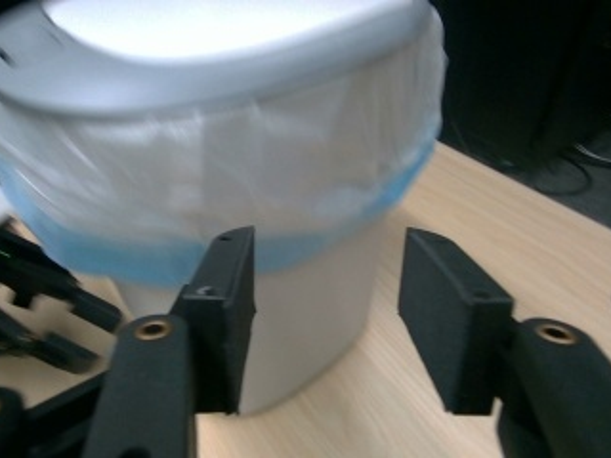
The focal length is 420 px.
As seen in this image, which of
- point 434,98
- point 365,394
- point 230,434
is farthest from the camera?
point 365,394

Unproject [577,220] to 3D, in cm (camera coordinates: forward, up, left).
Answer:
(45.7, 0.9, -29.2)

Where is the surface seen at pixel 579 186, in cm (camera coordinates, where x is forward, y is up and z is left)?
(160.5, 16.2, -103.4)

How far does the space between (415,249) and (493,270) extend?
34.7 cm

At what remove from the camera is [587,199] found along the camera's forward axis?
5.078ft

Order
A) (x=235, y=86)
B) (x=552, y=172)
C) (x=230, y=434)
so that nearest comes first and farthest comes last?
(x=235, y=86) → (x=230, y=434) → (x=552, y=172)

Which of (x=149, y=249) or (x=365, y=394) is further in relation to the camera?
(x=365, y=394)

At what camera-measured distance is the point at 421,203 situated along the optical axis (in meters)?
0.481

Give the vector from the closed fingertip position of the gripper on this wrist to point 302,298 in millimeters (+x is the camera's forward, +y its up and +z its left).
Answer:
(133, -35, 6)

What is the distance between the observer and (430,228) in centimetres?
44.9

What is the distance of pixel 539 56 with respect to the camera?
52.40 inches

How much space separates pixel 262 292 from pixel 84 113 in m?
0.122

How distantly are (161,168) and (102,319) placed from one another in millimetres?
227

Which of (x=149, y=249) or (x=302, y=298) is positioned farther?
(x=302, y=298)

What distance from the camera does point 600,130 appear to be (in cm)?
182.0

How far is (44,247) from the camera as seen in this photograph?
17.9cm

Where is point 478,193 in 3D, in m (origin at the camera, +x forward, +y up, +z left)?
(0.495, 0.041, -0.202)

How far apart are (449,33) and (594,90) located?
22.46 inches

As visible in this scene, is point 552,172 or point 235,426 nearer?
point 235,426

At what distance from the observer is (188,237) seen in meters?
0.161

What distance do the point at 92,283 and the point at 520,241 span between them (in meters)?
0.431

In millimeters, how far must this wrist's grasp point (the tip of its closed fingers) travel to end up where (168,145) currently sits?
64

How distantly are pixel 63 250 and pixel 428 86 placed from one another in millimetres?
189

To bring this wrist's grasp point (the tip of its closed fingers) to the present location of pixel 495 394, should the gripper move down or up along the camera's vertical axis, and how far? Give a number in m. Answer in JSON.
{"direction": "down", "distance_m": 0.023}

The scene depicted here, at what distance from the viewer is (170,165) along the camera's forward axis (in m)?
0.139

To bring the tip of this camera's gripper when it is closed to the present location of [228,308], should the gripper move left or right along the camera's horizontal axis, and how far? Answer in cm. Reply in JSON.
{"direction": "left", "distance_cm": 1.7}

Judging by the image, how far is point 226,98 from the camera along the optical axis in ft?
0.447
